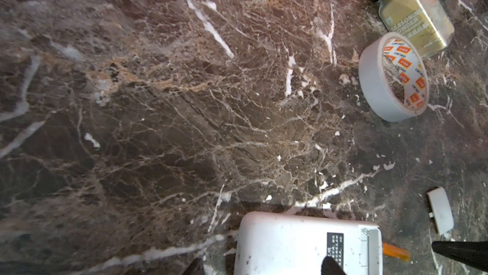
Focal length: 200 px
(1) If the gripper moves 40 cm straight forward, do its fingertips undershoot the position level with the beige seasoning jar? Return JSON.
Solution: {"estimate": false}
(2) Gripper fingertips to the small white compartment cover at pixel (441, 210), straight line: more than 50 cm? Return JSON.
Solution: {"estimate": false}
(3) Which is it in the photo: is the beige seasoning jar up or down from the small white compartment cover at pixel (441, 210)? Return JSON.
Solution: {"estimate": "up"}
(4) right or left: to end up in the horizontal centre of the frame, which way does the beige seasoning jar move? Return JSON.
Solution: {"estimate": "left"}
